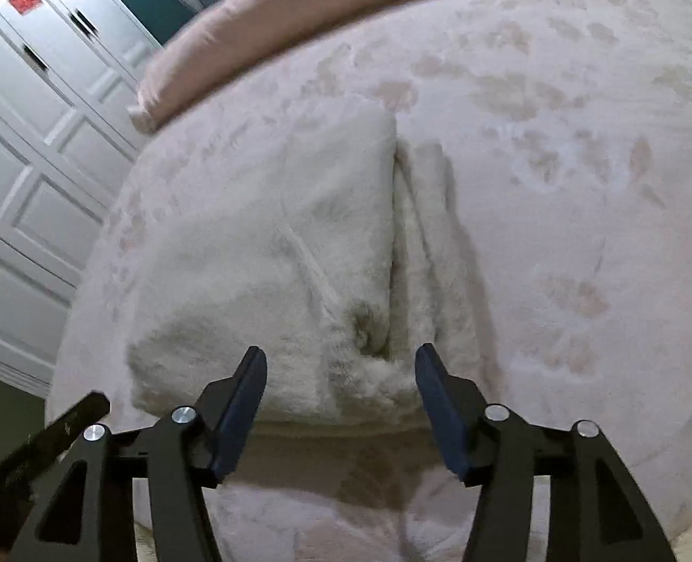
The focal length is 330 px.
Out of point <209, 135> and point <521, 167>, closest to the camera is point <521, 167>.
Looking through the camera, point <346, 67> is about 41.6 centimeters away.
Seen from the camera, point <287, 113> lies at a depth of 41.4 centimeters.
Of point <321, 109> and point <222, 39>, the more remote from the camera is point <222, 39>.
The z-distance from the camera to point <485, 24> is 33.0 centimeters.
